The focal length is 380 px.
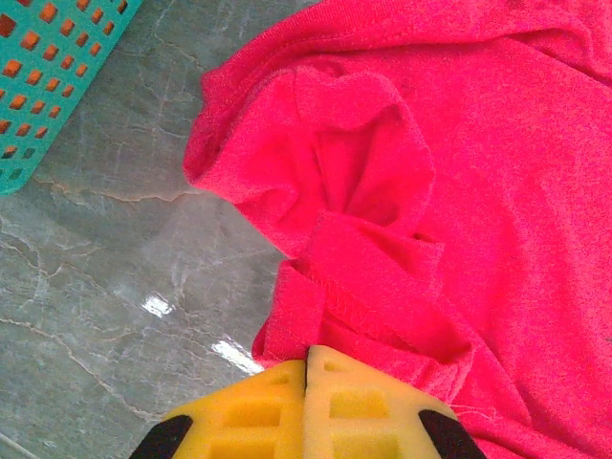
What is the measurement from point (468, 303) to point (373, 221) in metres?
0.06

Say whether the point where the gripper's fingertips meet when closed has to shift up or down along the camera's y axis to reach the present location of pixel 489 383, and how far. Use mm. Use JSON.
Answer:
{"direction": "down", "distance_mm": 39}

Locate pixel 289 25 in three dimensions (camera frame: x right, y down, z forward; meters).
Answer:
(-0.005, -0.090, 0.165)

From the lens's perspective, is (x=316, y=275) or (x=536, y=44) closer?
(x=316, y=275)

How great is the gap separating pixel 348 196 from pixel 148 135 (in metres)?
0.10

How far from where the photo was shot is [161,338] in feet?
0.61

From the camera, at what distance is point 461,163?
177 millimetres

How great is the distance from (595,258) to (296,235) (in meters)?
0.14

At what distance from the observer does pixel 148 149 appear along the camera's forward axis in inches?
7.09

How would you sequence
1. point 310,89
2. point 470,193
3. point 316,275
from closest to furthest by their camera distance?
point 316,275
point 310,89
point 470,193

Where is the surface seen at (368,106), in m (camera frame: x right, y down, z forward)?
(0.029, -0.054, 0.163)

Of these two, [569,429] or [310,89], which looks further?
[569,429]

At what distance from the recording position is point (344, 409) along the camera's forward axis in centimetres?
7.1

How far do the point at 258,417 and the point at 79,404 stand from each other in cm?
16.4

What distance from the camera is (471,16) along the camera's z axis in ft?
0.55

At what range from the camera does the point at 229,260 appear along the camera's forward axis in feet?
0.60

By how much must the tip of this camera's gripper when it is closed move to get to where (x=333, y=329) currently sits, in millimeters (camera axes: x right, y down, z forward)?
(8, -5, 19)

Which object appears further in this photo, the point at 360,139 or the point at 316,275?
the point at 360,139

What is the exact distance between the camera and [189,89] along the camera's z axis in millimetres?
178

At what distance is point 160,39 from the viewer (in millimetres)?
177

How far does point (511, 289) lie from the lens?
17.9 centimetres

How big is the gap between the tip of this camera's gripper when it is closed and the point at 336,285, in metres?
0.03

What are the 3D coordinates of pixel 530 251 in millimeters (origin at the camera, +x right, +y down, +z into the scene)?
(109, 10, 178)

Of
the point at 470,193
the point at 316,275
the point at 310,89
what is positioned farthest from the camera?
the point at 470,193

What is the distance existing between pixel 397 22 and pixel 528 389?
18.2 centimetres

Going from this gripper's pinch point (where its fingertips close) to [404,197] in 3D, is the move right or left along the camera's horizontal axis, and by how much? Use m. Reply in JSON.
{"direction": "right", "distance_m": 0.045}

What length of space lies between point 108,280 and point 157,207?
0.145 feet
